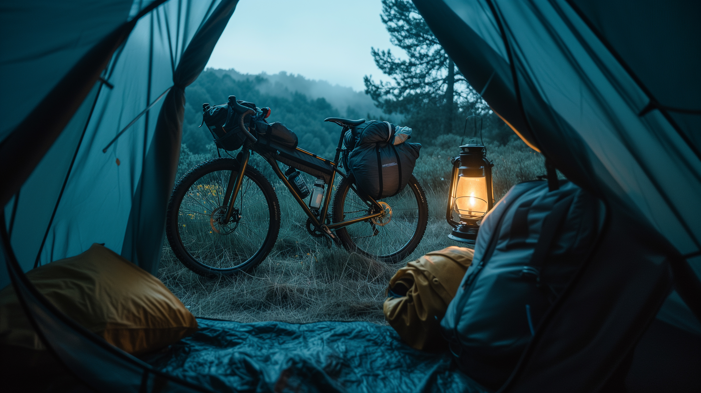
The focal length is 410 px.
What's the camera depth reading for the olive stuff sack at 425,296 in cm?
~111.9cm.

